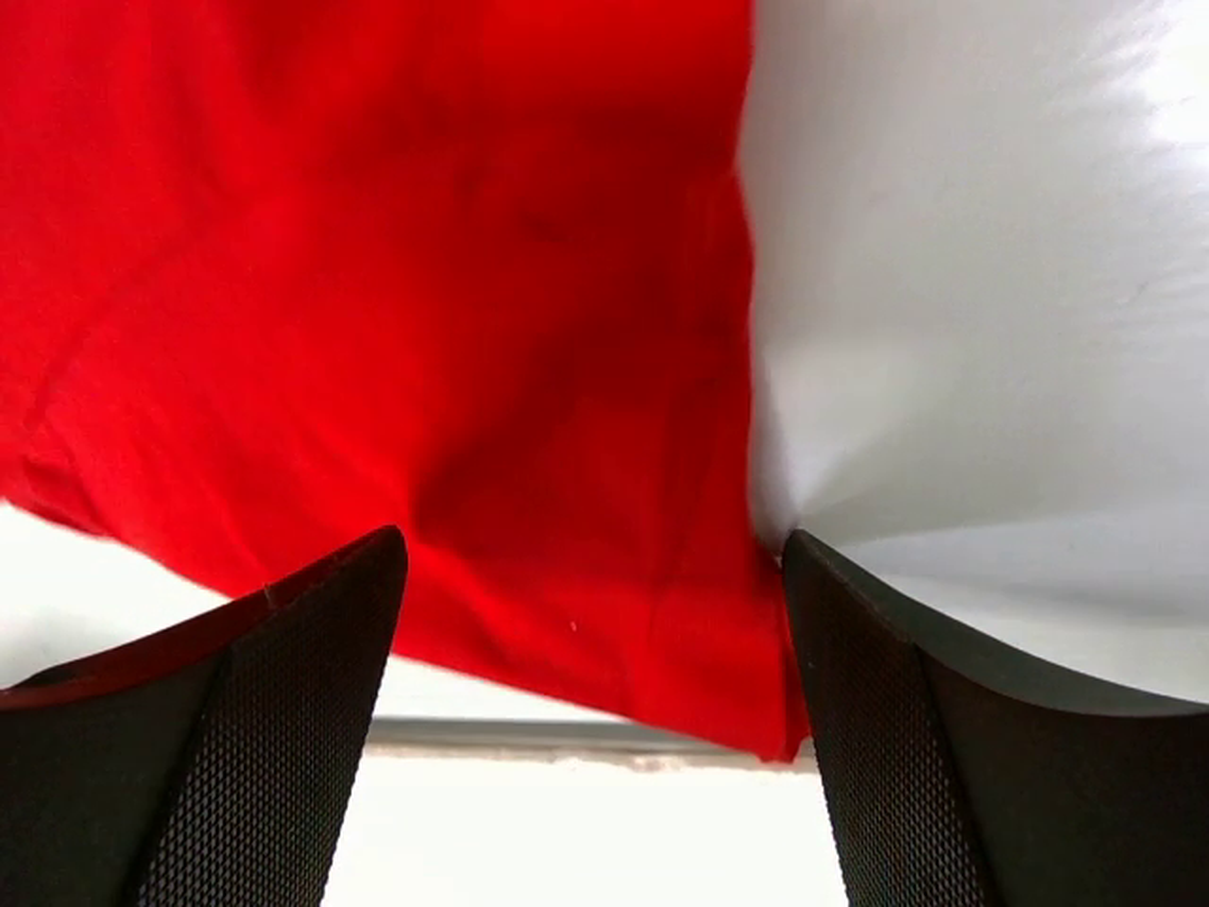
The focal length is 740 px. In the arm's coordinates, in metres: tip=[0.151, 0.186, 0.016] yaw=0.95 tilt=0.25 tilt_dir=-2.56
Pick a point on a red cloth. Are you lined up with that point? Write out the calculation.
Red cloth: at (354, 265)
Spot straight below the gripper: (592, 541)
Offset right in the picture ≈ -0.038 m
Offset up in the picture ≈ 0.056 m
Picture right, in the arm's axes = (cos(yaw), sin(yaw)) = (cos(0.95), sin(0.95)) = (0.582, 0.813)
Picture up, in the arm's axes = (-sin(yaw), cos(yaw)) = (-0.813, 0.582)
Move = offset right * picture right + offset up * picture up = -0.038 * (0.582, 0.813) + 0.056 * (-0.813, 0.582) = (-0.068, 0.002) m
Target = tip + move = (0.151, 0.186) + (-0.068, 0.002) = (0.083, 0.188) m
Length of the move = sqrt((-0.068)^2 + 0.002^2) = 0.068 m
Lined up (within 0.02 m)? 0.068 >= 0.02, so no
